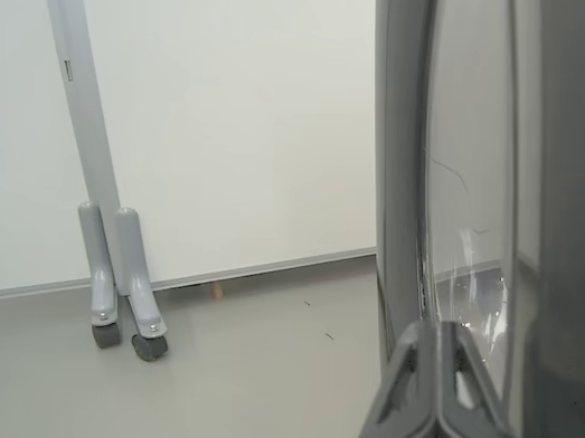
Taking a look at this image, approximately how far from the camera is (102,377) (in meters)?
1.097

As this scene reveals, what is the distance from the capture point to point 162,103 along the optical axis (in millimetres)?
1198

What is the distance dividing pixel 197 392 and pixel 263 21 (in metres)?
0.718

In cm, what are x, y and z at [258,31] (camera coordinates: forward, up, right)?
(119.1, 35.3, -5.8)

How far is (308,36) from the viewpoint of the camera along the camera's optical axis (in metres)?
1.198

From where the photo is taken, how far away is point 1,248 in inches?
49.24

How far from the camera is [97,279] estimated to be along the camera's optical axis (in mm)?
1240

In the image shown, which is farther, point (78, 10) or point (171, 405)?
point (78, 10)

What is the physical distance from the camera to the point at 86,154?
1205 mm

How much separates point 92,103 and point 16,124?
0.495ft

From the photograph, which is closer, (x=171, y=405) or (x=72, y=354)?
(x=171, y=405)

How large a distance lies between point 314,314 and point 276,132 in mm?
400

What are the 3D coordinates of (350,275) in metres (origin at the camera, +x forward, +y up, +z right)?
(1.494, -0.152, 0.149)

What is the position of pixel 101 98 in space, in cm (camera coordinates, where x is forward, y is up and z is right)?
(118.5, 21.3, -34.8)

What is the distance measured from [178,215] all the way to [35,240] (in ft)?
0.941

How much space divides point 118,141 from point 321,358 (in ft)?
1.884

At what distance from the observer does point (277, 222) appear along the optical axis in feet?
4.142

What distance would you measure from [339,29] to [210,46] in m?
0.251

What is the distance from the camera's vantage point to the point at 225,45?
1.190 meters

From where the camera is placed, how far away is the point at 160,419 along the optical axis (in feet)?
2.989
